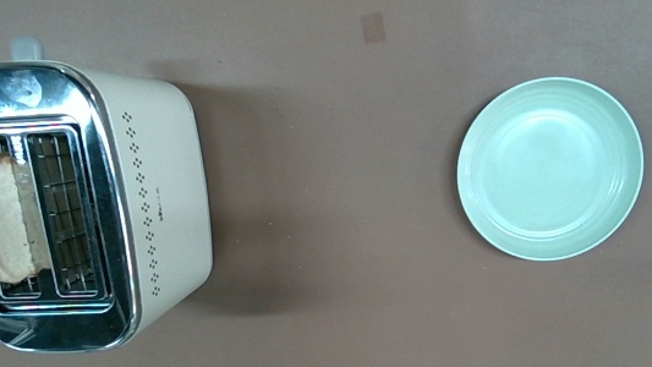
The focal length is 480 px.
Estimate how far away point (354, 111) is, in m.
0.535
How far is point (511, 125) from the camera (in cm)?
51.8
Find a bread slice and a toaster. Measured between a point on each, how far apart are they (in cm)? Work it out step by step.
Bread slice: pixel (14, 257), depth ≈ 38.2 cm
Toaster: pixel (103, 144), depth ≈ 37.9 cm
Gap in the image plane ≈ 11.8 cm
Depth gap = 38.2 − 37.9 = 0.3 cm
Distance = √(gap in the image plane² + depth gap²) = √(11.8² + 0.3²) = 11.8 cm
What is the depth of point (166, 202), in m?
0.457
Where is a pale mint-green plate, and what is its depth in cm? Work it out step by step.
Position in the image: (552, 153)
Opposite edges: (458, 168), (642, 168)
Apparent span = 642 − 458 = 184 px
Actual span ≈ 20.0 cm
Distance = focal length × actual span ÷ apparent span = 480 × 20.0 ÷ 184 = 52.2 cm
